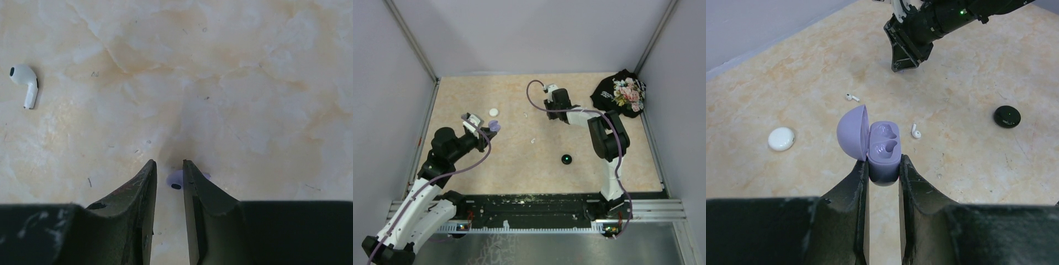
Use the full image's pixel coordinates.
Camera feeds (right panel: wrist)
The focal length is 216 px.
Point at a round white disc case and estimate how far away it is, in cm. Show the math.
Position in the image: (781, 138)
Edge pixels: (771, 148), (791, 129)
Apparent size = √((791 - 771)² + (148 - 129)²) = 28 px
Physical size ≈ 5.0 cm
Distance = focal length × physical size / apparent size = 216 × 5.0 / 28 = 38.6 cm
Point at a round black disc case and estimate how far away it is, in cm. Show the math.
Position in the image: (1007, 116)
Edge pixels: (995, 111), (1018, 123)
Apparent size = √((1018 - 995)² + (123 - 111)²) = 26 px
Physical size ≈ 4.8 cm
Distance = focal length × physical size / apparent size = 216 × 4.8 / 26 = 39.9 cm
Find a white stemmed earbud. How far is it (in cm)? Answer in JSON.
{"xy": [915, 130], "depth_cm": 42.7}
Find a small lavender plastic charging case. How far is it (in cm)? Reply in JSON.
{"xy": [883, 145], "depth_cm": 13.6}
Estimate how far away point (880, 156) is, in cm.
13.0
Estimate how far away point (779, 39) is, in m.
0.581
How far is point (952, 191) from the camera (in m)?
0.371
